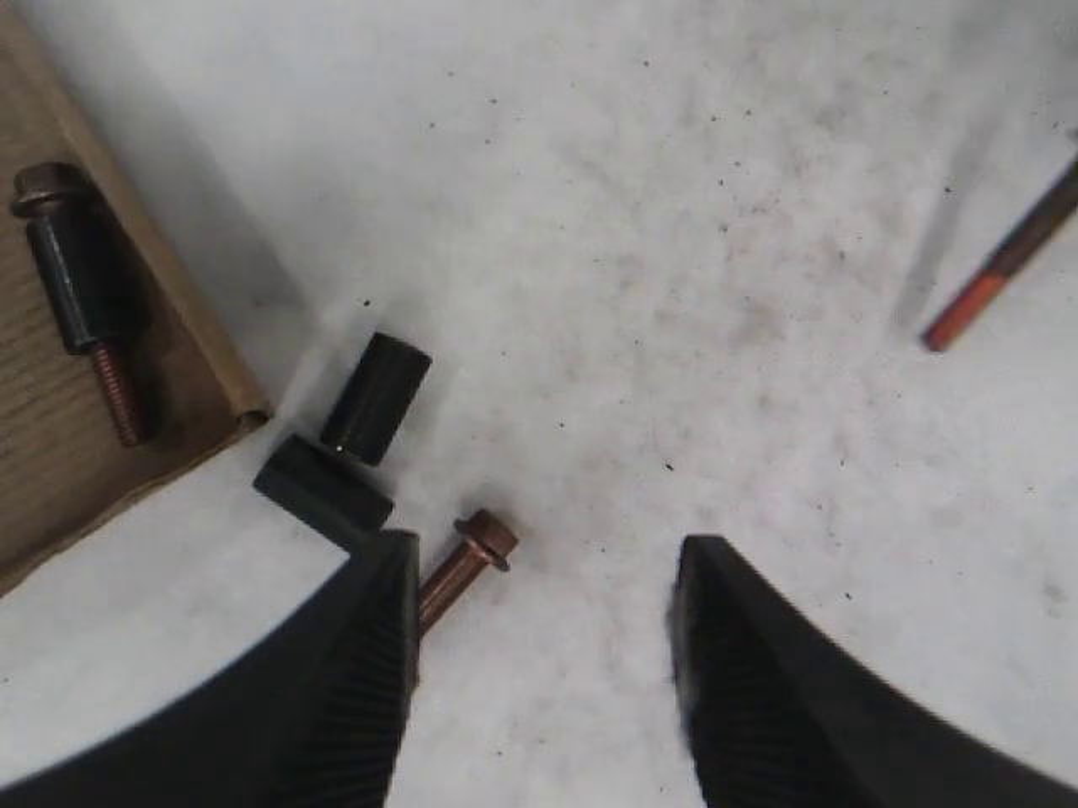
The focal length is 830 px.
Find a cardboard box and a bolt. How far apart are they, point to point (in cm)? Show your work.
Cardboard box: pixel (69, 478), depth ≈ 21.8 cm
Bolt: pixel (73, 244), depth ≈ 20.6 cm
Offset across the image ≈ 6.0 cm
Depth offset = 21.8 - 20.6 = 1.2 cm
Distance = √(offset across the image² + depth offset²) = √(6.0² + 1.2²) = 6.1 cm
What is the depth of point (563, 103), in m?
0.253
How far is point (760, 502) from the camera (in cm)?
25.7
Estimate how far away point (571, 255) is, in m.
0.250
